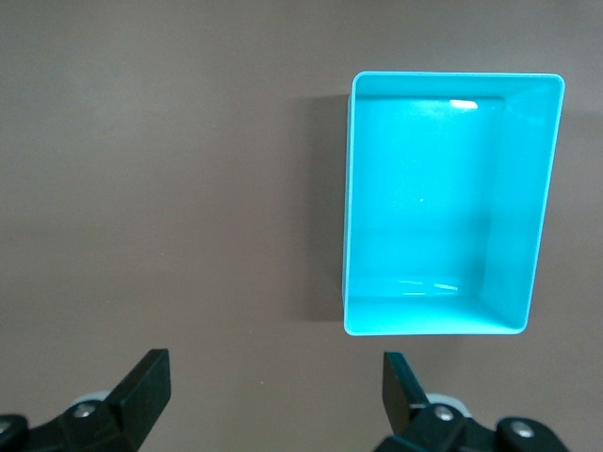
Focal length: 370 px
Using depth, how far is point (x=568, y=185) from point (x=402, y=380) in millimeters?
554
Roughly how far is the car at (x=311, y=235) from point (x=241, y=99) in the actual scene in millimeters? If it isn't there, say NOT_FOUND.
NOT_FOUND
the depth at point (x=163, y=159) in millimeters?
512
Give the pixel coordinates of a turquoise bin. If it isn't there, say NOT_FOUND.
(x=513, y=206)
